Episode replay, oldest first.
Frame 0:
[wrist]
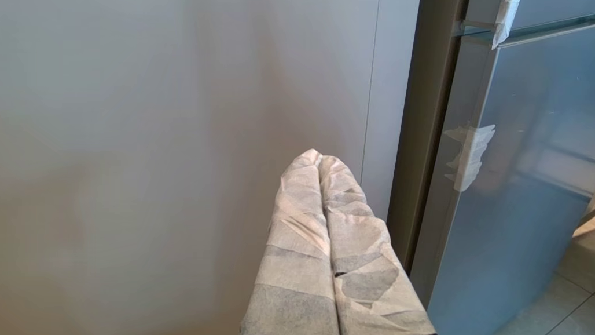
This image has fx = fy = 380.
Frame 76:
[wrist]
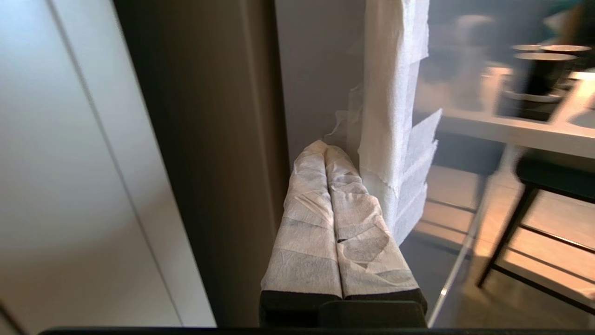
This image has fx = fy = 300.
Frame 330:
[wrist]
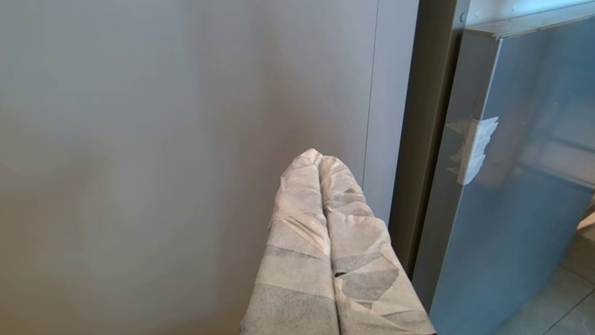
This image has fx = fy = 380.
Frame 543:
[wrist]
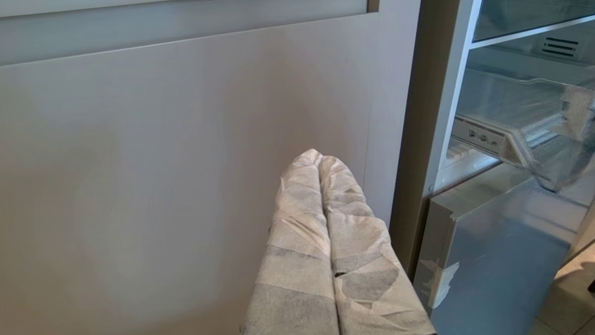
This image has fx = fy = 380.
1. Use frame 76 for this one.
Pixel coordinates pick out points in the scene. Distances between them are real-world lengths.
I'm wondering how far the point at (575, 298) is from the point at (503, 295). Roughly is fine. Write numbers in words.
twenty-seven centimetres
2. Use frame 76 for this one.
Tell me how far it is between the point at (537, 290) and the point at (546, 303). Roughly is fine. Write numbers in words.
six centimetres
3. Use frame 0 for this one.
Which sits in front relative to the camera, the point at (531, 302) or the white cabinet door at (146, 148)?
the white cabinet door at (146, 148)
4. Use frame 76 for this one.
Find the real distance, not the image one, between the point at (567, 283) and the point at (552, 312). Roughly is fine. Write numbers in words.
twenty centimetres
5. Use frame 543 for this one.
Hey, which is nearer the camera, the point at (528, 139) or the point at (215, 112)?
the point at (215, 112)
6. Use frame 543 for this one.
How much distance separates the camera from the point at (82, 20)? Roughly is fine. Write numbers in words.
twenty-eight centimetres
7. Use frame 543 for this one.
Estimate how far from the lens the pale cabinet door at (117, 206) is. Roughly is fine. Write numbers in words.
thirty-four centimetres
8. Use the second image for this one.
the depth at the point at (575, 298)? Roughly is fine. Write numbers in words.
one hundred nineteen centimetres
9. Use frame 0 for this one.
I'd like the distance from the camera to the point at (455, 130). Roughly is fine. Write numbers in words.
fifty-two centimetres
